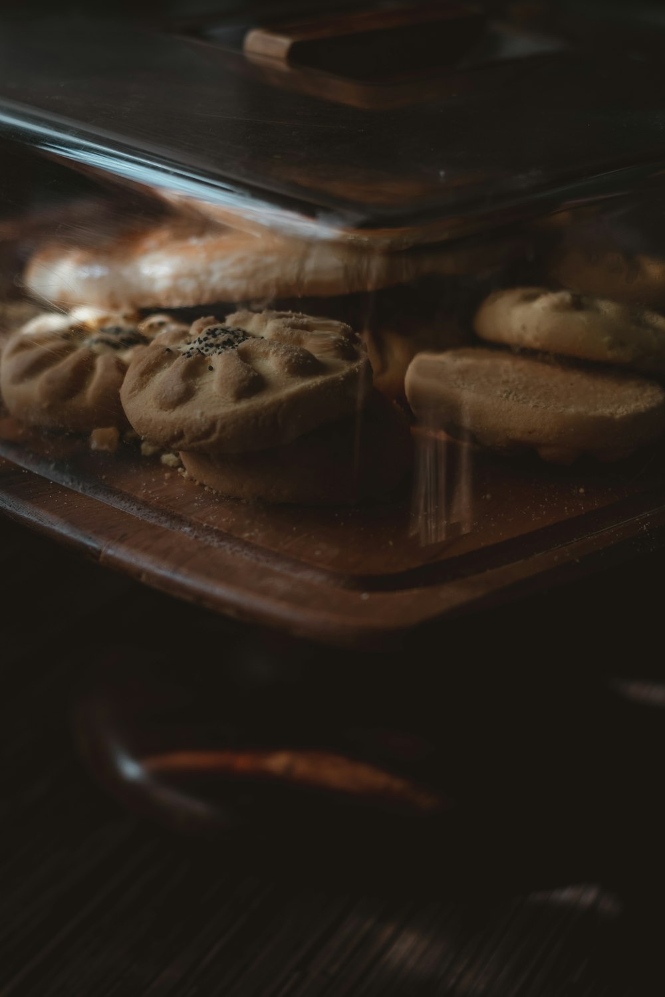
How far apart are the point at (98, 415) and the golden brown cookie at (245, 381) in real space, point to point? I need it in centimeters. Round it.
roughly 6 cm
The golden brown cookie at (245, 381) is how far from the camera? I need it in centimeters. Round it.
roughly 41 cm
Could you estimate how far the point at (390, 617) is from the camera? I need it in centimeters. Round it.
roughly 39 cm
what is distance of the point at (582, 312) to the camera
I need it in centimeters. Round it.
roughly 43 cm
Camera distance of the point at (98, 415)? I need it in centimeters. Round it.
roughly 45 cm
